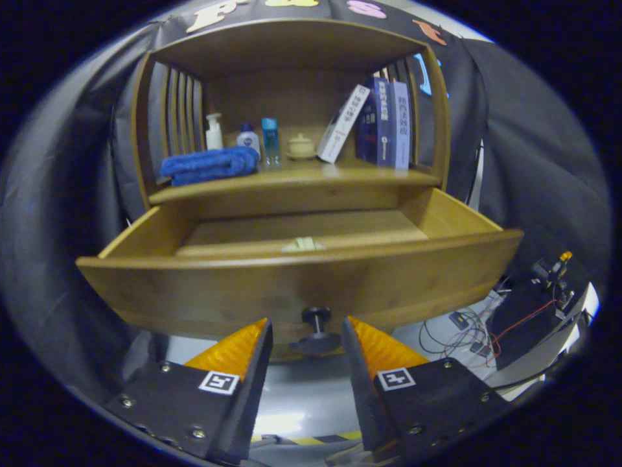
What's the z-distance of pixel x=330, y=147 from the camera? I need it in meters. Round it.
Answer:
Around 0.45 m.
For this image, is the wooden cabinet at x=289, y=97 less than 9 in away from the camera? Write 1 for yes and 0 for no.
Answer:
0
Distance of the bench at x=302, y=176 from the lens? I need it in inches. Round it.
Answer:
Around 13 in.
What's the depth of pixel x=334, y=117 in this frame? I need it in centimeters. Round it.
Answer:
Around 51 cm.
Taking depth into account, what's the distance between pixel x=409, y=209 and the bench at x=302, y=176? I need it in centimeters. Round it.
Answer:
Around 25 cm.
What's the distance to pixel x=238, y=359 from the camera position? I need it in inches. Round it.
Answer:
Around 3 in.
